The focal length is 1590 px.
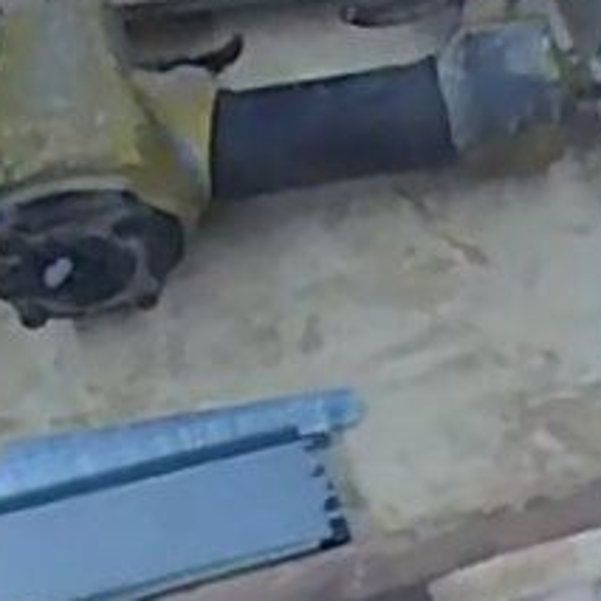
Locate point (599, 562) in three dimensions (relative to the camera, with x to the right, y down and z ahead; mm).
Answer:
(88, 77, 462)

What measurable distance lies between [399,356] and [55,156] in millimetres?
127

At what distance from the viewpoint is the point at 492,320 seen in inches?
20.43

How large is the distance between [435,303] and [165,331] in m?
0.092

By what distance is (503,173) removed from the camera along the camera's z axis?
1.792ft

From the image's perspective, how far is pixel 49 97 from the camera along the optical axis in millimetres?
514

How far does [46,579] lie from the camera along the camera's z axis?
484mm

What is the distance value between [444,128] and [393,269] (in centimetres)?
5.2

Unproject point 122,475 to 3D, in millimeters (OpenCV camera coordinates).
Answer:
(-54, 54, 497)

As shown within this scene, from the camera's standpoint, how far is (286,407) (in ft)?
1.668

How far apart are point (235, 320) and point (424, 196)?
0.078 m

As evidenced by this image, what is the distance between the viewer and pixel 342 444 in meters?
0.506

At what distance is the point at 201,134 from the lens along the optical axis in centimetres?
52.0

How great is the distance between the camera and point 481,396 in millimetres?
506

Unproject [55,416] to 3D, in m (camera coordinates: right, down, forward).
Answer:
(-0.080, 0.038, 0.529)

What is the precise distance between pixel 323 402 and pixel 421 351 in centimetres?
3.7

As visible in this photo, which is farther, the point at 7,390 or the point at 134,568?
the point at 7,390

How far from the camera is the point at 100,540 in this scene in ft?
1.593

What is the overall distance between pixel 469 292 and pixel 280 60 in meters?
0.129
